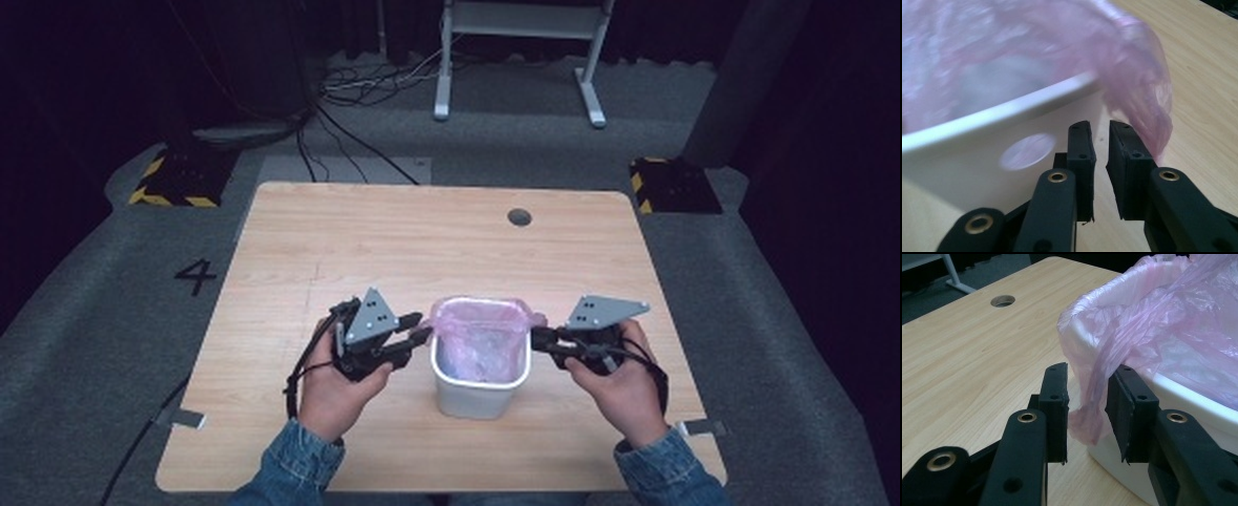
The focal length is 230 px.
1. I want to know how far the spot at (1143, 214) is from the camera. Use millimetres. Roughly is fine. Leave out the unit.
76
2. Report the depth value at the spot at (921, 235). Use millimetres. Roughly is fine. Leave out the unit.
195
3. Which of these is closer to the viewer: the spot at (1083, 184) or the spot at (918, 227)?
spot at (1083, 184)
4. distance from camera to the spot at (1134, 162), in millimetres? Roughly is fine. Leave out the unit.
73
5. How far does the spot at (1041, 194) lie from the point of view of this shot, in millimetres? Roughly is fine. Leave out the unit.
62
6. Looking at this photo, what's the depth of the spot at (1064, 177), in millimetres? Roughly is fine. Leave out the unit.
70
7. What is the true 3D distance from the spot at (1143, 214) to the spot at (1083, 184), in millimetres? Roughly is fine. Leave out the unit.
23
